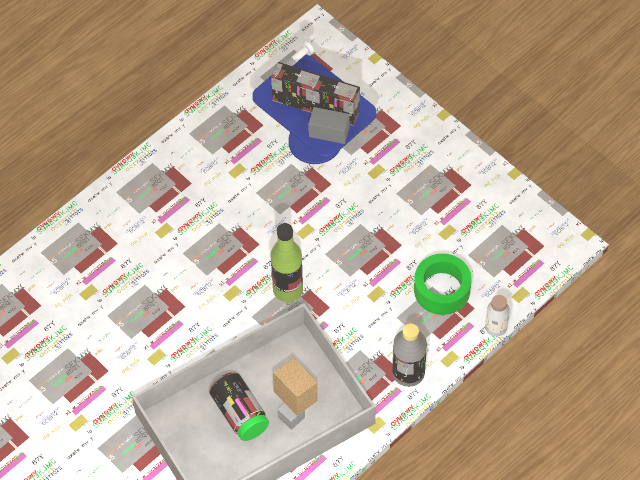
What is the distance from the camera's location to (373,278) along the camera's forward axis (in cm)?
420.7

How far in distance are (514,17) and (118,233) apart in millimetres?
1659

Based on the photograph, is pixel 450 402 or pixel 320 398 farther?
pixel 450 402

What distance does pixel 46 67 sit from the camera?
546.9 cm

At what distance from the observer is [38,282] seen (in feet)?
13.819

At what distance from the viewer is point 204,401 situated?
407.3 cm

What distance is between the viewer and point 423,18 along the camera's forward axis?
553.2 centimetres

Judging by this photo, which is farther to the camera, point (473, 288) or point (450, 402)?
point (450, 402)

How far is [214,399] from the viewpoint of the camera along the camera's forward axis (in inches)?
158.70

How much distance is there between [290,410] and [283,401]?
0.073 ft

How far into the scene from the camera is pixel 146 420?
156.73 inches

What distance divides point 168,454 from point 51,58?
181.8 centimetres

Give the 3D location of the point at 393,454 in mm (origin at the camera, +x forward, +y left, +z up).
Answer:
(4912, -170, -497)

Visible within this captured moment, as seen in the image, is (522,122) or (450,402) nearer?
(450,402)

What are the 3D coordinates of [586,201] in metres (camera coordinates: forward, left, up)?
(5.248, -0.660, 0.095)

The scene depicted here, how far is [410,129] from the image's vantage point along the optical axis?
14.378 feet

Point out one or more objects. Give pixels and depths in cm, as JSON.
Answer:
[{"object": "cube", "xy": [289, 416], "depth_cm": 401.5}, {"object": "box", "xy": [295, 386], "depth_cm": 396.6}]

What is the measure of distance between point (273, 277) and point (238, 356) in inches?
6.62
